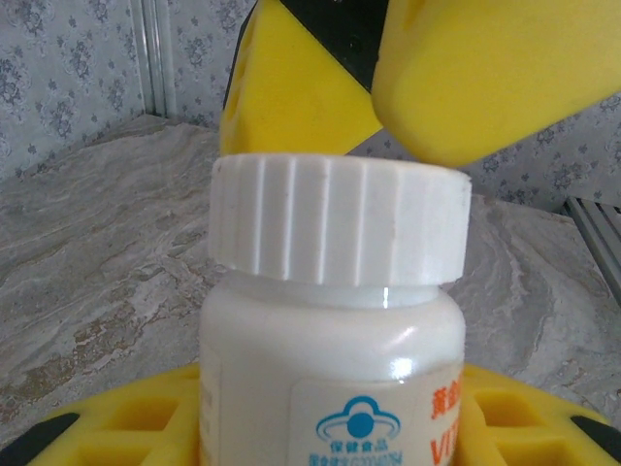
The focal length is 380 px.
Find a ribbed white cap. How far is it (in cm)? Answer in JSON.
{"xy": [340, 222], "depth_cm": 4.5}
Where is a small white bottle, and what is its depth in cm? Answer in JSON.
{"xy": [331, 359], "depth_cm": 4.5}
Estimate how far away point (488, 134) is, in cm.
4.8
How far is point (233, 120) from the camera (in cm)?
11.3
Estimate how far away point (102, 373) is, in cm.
28.1
